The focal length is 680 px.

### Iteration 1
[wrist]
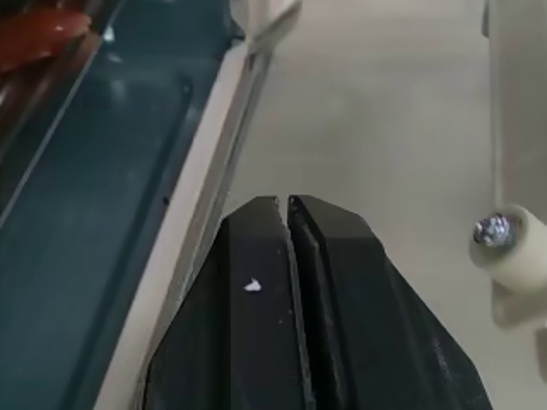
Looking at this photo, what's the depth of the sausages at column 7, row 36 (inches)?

Looks like 8.6 in.

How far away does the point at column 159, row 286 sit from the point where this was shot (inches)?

It's 8.2 in away.

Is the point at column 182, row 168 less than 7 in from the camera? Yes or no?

no

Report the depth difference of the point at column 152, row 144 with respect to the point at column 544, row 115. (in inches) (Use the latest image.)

My estimate is 5.5 in.


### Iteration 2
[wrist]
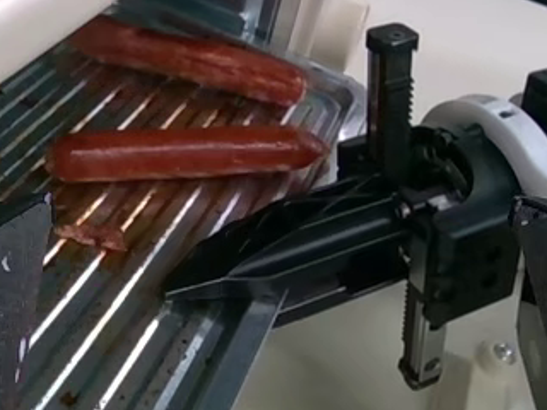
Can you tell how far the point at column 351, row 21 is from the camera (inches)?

12.7 in from the camera.

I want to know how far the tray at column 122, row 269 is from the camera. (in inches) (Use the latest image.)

It's 7.9 in away.

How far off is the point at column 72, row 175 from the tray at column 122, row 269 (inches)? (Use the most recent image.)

They're about 1.4 in apart.

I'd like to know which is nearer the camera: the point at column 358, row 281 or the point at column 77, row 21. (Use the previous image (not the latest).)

The point at column 358, row 281 is in front.

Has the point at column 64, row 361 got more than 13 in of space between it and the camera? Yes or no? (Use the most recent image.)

no

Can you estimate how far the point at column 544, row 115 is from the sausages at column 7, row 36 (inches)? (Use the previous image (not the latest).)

Around 6.7 in, point to point.

